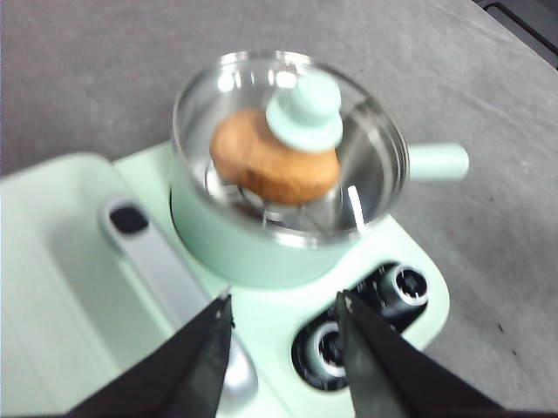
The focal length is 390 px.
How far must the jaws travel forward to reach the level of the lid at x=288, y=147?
154 millimeters
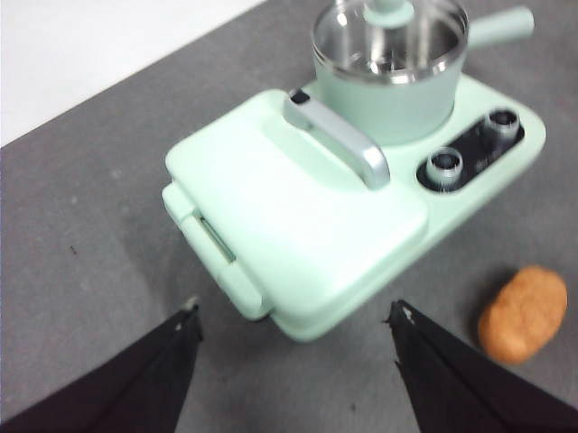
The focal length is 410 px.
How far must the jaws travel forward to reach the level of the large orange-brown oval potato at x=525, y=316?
186 millimeters
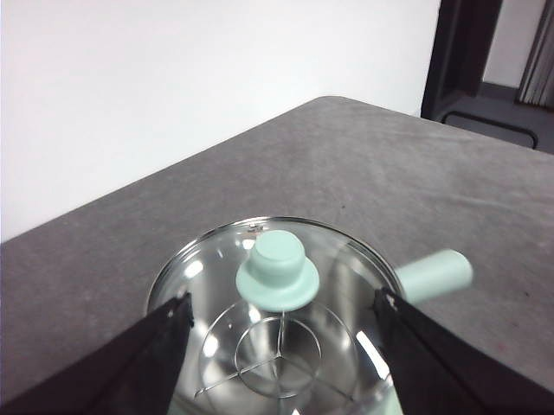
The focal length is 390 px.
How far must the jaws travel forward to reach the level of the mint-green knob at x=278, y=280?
85 millimeters
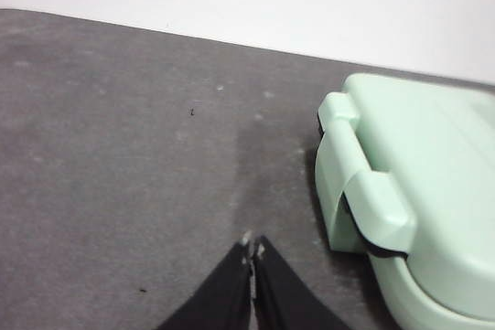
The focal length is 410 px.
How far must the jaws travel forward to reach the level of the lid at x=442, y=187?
117 millimeters
